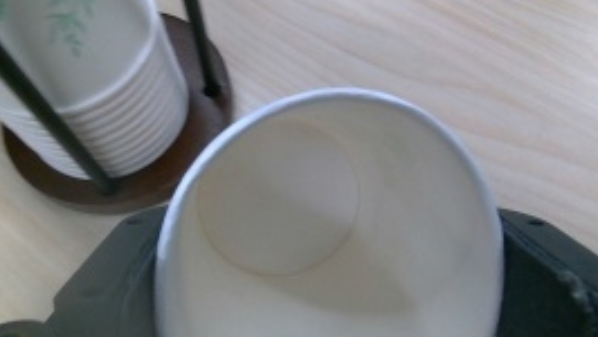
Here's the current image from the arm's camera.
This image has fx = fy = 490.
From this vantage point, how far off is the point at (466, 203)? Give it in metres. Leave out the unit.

0.092

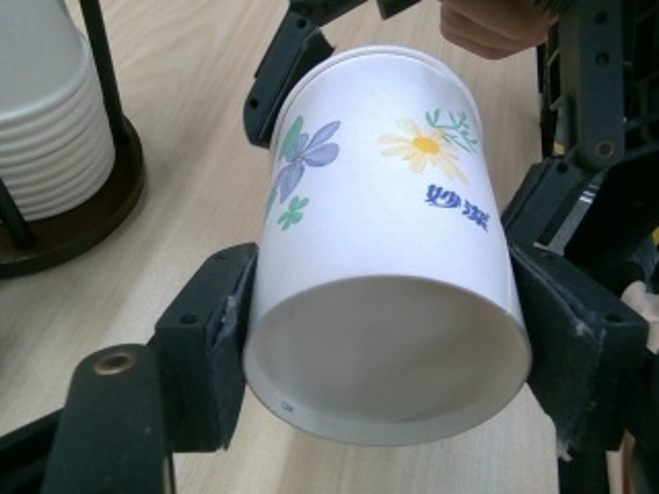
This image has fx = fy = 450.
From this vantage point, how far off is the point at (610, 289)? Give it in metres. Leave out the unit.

0.329

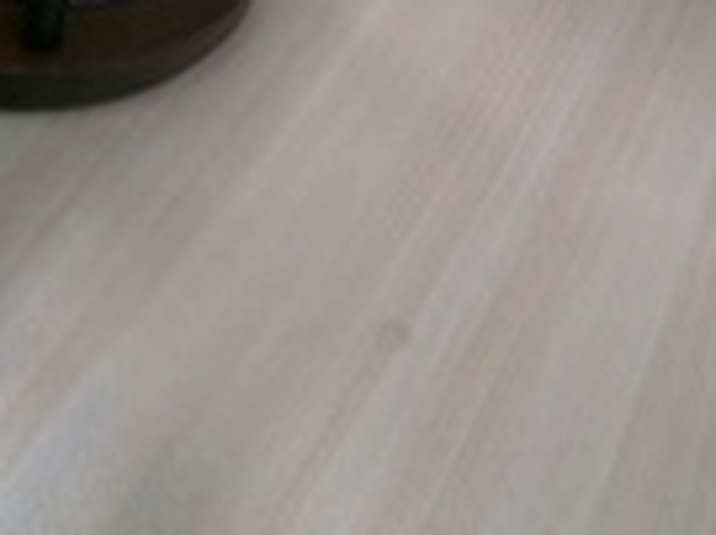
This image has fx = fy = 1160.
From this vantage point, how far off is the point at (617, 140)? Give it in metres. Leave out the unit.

0.251

